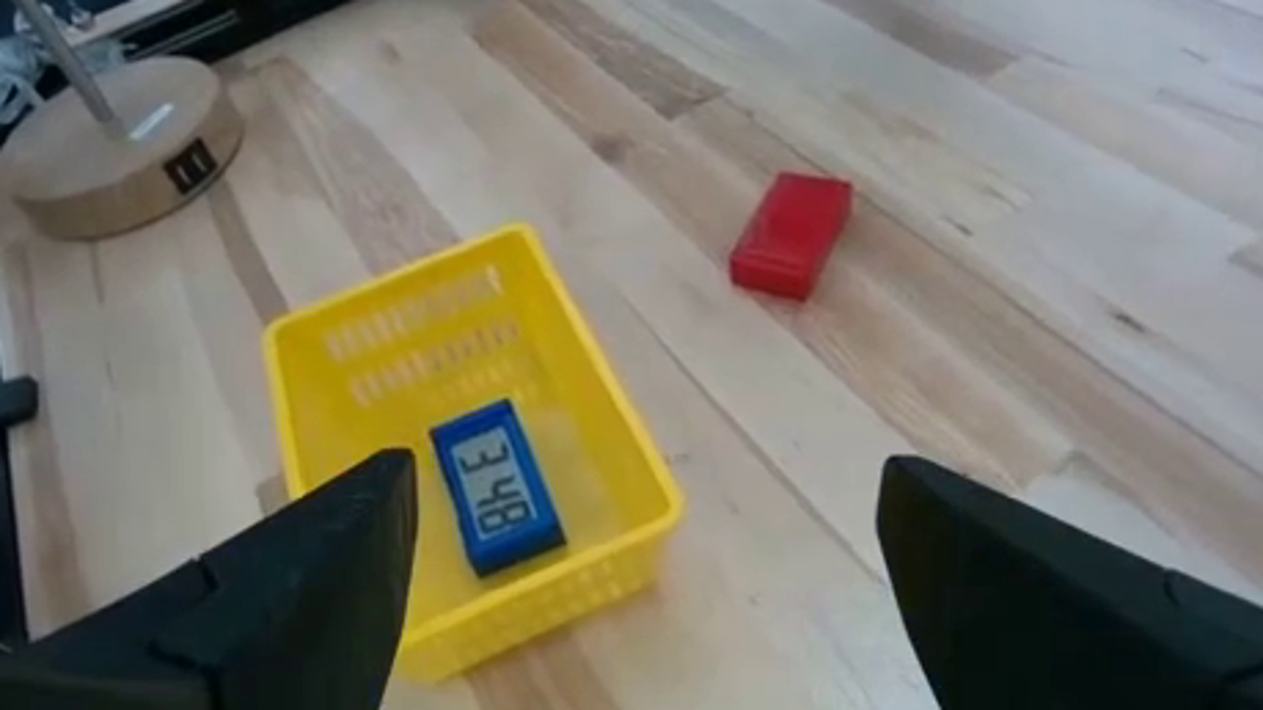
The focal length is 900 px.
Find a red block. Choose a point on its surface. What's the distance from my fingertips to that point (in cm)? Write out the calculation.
Where the fingertips would meet: pixel (652, 491), depth: about 10.9 cm
Red block: pixel (796, 221), depth: about 39.1 cm
Forward = object depth - fingertip depth = 39.1 - 10.9 = 28.2 cm
Right of the fingertips: about 9.0 cm
Down from the fingertips: about -7.0 cm
Total distance = sqrt(forward^2 + right^2 + down^2) = sqrt(28.2^2 + 9.0^2 + (-7.0)^2) = 30.4 cm
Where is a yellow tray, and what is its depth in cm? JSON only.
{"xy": [460, 334], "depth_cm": 37.3}
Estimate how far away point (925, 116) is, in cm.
44.6
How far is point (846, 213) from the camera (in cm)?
40.2
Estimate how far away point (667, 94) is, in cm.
50.0
